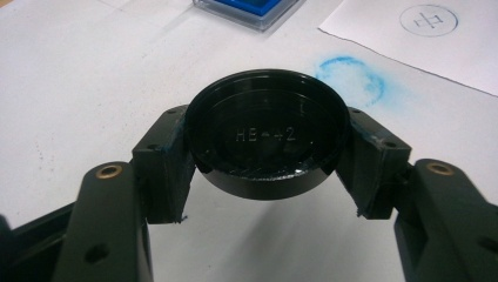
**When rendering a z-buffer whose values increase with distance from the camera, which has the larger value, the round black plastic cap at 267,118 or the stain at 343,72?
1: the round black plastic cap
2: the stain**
2

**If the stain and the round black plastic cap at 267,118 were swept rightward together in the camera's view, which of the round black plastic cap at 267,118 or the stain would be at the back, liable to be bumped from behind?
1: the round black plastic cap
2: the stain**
1

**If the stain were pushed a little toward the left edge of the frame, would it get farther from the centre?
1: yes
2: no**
2

